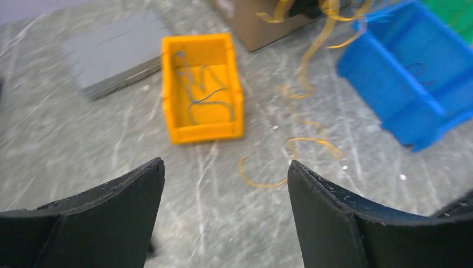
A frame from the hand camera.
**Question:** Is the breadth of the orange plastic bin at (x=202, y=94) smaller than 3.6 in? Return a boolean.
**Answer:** False

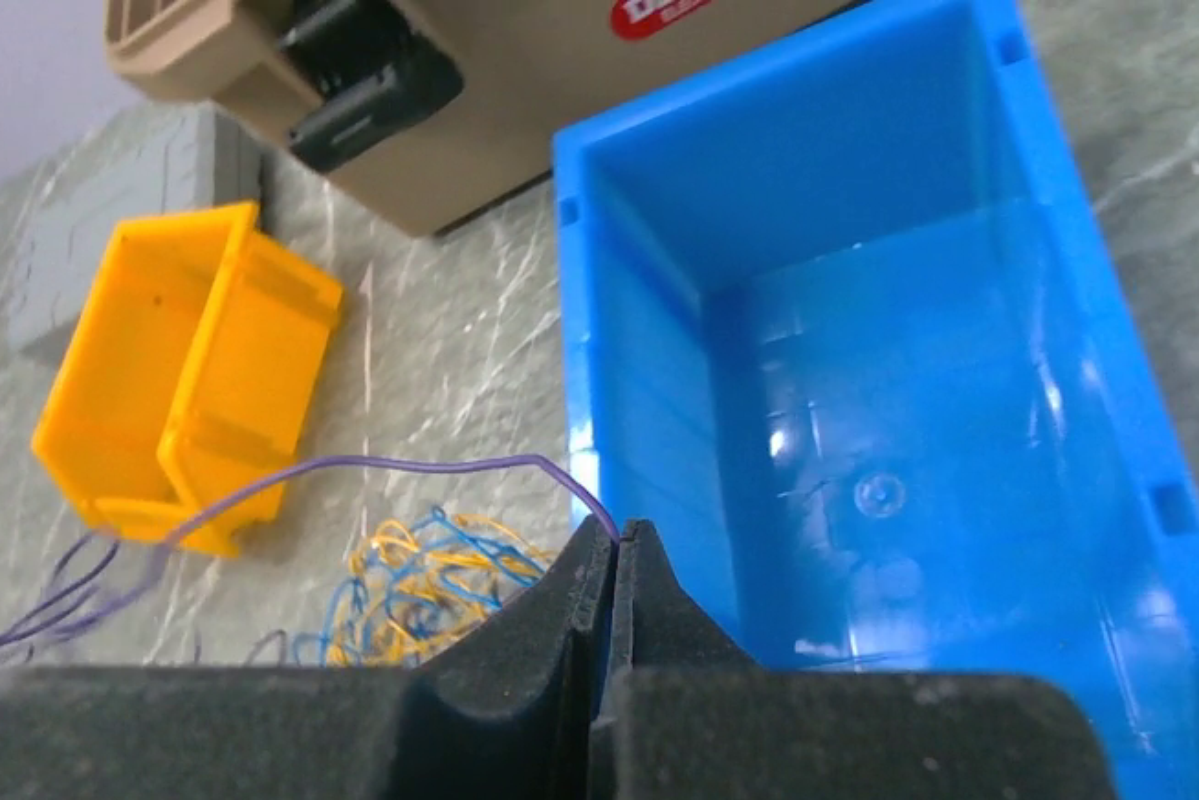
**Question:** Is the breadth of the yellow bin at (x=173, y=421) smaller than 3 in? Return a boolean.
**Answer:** False

